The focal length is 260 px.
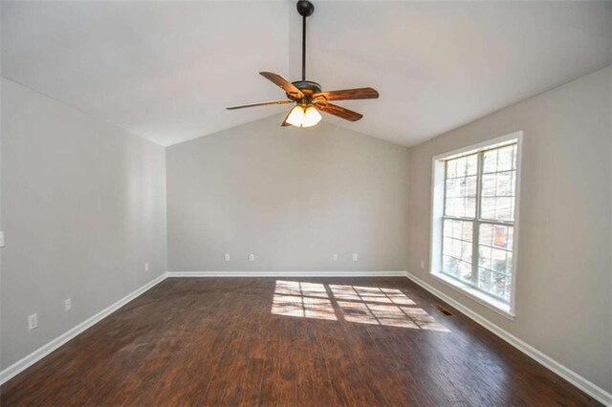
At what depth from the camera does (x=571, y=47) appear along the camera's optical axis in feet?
5.78

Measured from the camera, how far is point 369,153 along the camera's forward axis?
4.87 m

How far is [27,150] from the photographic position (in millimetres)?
2180

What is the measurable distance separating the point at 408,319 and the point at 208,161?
13.4 feet

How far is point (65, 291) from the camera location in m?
2.56

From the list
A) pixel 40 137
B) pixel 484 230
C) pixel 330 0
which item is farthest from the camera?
pixel 484 230

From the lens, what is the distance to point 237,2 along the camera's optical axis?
1918 mm

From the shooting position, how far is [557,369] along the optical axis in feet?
6.97

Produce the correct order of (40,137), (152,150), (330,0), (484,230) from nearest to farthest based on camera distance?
(330,0) < (40,137) < (484,230) < (152,150)

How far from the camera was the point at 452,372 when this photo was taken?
2.17m

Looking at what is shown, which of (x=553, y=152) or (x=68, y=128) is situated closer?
(x=553, y=152)

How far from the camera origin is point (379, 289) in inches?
165

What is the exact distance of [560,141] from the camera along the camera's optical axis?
215 cm

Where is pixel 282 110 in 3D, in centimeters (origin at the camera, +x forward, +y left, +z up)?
(461, 42, 167)

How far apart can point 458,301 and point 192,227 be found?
4.39 metres

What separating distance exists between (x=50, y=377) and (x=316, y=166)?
412 centimetres

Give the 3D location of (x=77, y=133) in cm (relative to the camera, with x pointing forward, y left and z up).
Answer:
(273, 241, 74)

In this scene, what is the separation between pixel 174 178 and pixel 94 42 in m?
3.06

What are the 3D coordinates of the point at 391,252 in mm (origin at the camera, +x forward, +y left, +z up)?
(4906, -1626, -936)

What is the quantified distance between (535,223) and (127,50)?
381cm

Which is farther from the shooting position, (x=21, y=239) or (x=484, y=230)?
(x=484, y=230)

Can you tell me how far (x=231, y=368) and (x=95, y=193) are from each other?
2486mm

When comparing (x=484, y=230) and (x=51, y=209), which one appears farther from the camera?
(x=484, y=230)
